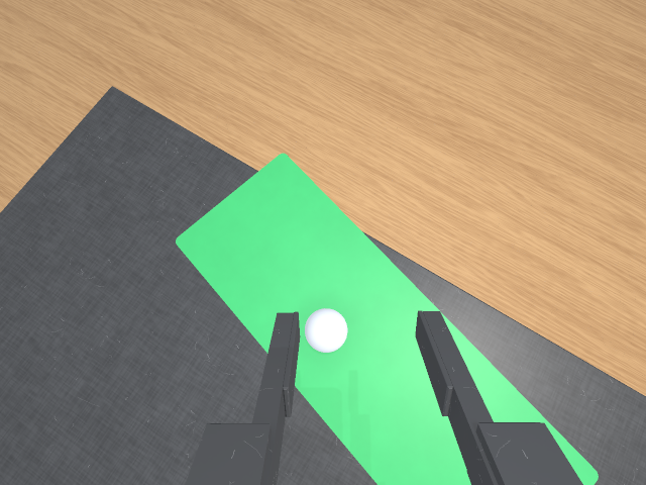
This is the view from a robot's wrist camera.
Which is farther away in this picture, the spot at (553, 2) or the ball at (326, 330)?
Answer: The spot at (553, 2)
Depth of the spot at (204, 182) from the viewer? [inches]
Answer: 21.3 inches
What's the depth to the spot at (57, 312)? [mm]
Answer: 493 millimetres
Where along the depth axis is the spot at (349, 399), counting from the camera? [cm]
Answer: 46.4 centimetres
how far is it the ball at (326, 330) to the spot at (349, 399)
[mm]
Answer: 111 millimetres
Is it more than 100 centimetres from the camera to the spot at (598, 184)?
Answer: Yes
